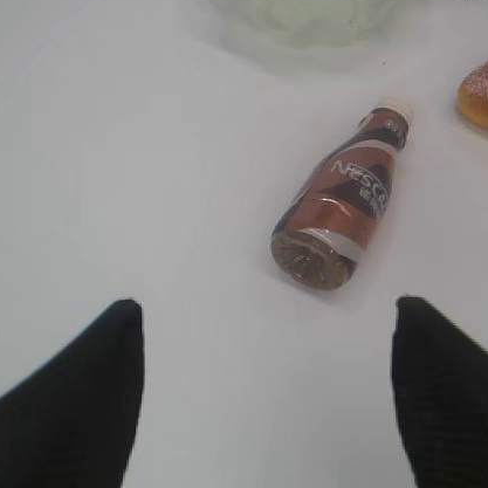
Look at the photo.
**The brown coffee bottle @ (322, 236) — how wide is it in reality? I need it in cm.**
approximately 5.4 centimeters

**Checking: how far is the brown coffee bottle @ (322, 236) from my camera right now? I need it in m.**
approximately 0.347 meters

